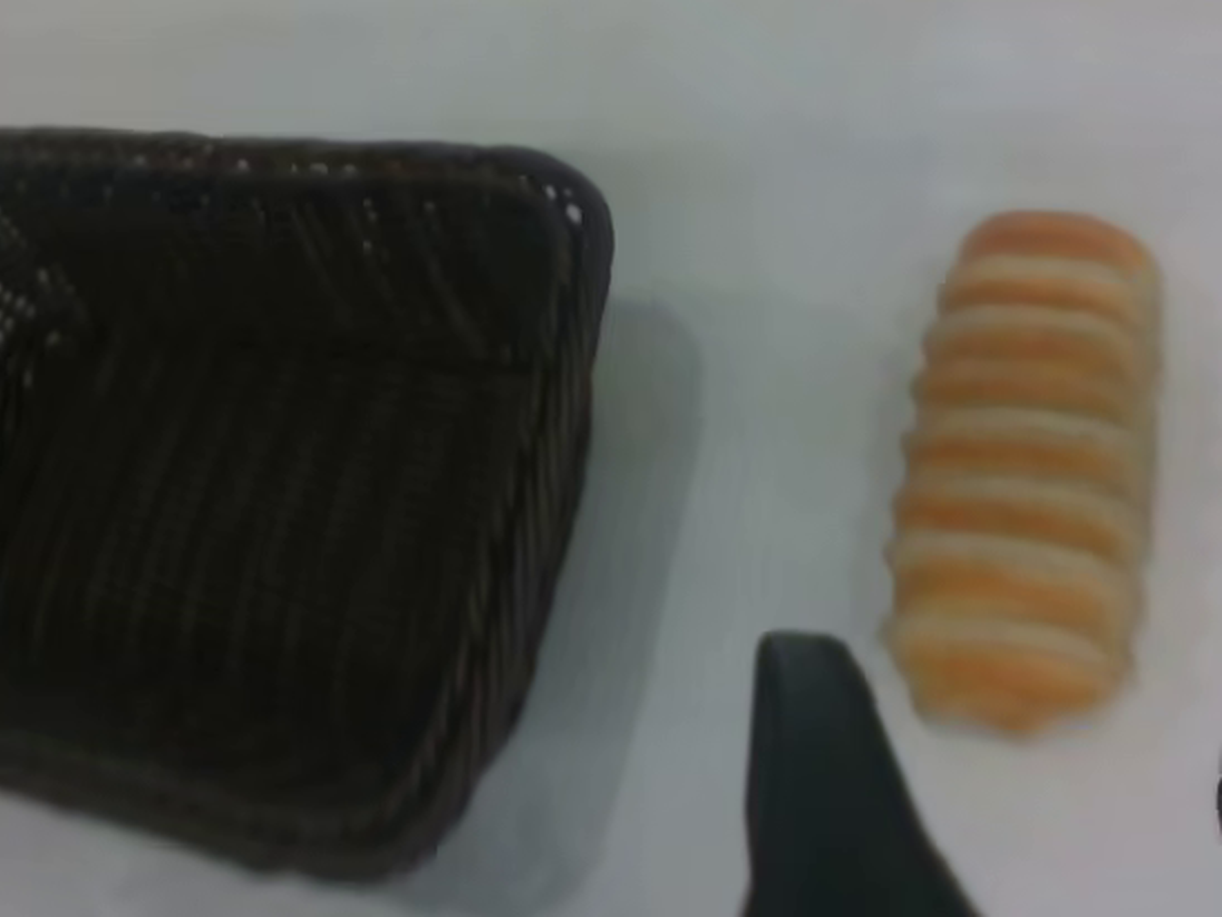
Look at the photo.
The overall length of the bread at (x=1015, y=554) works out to 14.6 centimetres.
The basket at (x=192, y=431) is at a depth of 50.5 centimetres.
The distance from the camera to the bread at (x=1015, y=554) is 34.5 centimetres.
